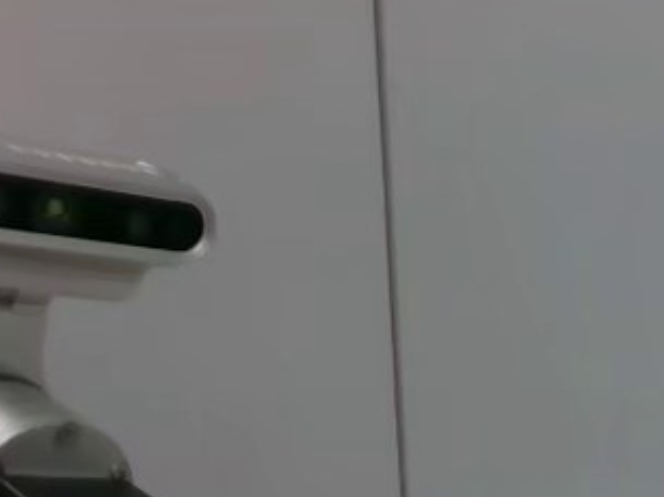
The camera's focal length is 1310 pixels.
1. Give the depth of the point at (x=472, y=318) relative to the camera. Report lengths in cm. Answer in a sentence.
From the look of it, the point at (x=472, y=318) is 92.2 cm from the camera.
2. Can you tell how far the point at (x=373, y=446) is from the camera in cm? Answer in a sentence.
In camera coordinates, the point at (x=373, y=446) has a depth of 90.7 cm.
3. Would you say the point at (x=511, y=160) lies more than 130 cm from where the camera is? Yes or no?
No.
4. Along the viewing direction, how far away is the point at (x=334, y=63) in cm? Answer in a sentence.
The point at (x=334, y=63) appears at a camera distance of 87.0 cm.
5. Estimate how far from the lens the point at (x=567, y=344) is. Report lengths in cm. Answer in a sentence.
The point at (x=567, y=344) appears at a camera distance of 94.4 cm.
